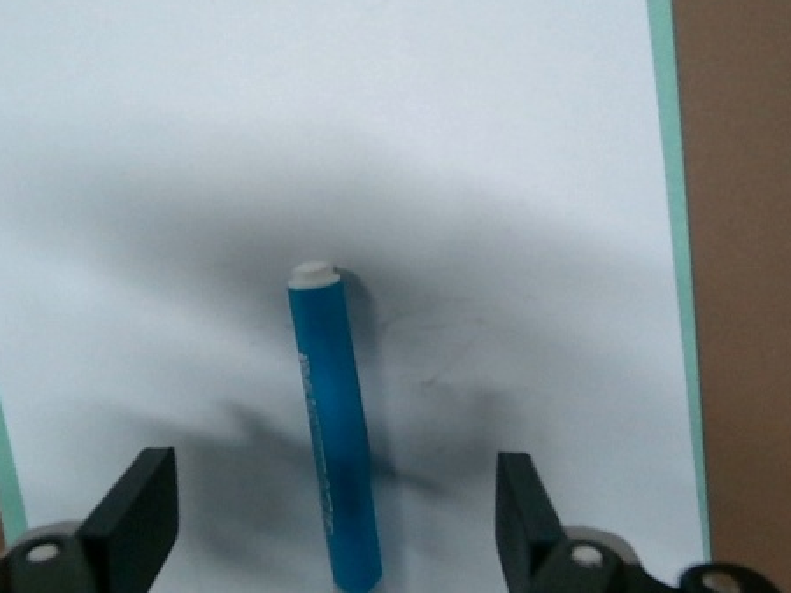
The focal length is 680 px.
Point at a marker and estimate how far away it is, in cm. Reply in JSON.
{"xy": [341, 450], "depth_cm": 19.6}
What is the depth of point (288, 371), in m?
0.207
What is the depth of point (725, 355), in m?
0.208
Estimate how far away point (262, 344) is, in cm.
20.6
